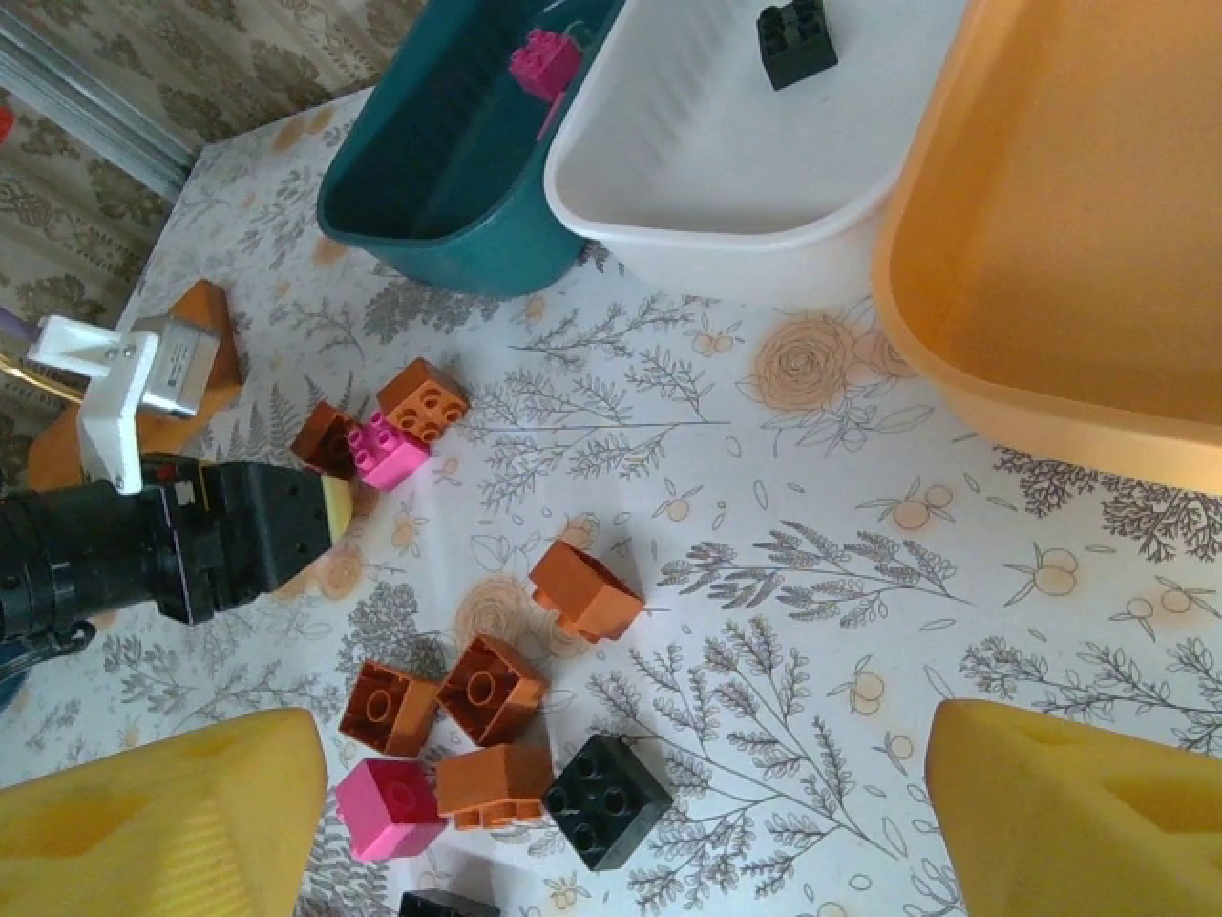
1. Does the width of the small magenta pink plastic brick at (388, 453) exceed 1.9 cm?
yes
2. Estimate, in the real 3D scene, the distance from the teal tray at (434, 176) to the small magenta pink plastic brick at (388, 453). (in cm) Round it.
20 cm
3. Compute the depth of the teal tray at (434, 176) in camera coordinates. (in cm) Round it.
46 cm
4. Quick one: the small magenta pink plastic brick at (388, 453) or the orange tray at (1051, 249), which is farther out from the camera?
the small magenta pink plastic brick
